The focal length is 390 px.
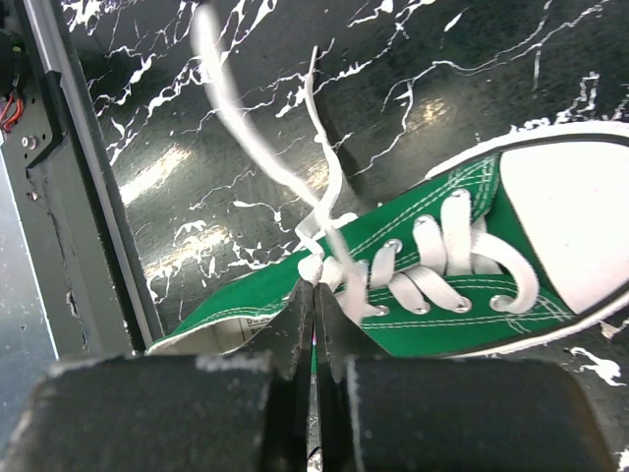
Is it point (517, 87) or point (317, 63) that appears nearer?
point (517, 87)

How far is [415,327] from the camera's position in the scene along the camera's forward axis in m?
0.179

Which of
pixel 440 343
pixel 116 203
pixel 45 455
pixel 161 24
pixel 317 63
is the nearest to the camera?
pixel 45 455

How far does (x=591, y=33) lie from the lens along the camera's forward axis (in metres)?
0.170

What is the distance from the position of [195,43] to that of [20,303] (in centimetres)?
36.2

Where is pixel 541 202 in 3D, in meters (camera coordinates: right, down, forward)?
(0.086, -0.015, 0.147)

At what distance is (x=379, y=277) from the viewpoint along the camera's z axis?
6.37 inches

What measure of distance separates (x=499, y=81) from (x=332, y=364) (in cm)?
17.8

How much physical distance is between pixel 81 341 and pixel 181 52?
0.289 m

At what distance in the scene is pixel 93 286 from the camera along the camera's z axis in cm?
36.4

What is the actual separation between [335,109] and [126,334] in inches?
10.68

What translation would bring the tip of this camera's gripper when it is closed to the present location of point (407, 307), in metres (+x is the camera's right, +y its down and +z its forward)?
(0.040, 0.010, 0.018)

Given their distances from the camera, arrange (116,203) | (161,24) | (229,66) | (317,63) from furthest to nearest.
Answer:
1. (116,203)
2. (161,24)
3. (229,66)
4. (317,63)

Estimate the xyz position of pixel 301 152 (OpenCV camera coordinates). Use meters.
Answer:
(-0.011, -0.056, 0.246)

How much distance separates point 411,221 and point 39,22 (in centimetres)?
43.3

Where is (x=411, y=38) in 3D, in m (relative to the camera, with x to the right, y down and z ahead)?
(0.051, -0.110, 0.208)

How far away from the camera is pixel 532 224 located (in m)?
0.148

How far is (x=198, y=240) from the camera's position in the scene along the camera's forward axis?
11.65 inches

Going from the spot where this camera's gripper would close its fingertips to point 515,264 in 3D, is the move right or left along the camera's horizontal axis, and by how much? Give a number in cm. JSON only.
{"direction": "right", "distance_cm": 7.8}

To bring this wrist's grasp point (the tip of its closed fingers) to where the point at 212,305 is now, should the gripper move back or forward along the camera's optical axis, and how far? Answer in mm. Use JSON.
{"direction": "forward", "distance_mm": 70}

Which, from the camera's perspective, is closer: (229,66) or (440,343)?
(440,343)

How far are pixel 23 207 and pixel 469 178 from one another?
1.504 feet

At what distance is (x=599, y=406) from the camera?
0.178 meters

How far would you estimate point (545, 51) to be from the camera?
179mm

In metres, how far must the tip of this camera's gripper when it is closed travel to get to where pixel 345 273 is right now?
0.021

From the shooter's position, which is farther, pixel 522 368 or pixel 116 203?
pixel 116 203

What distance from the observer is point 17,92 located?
0.384m
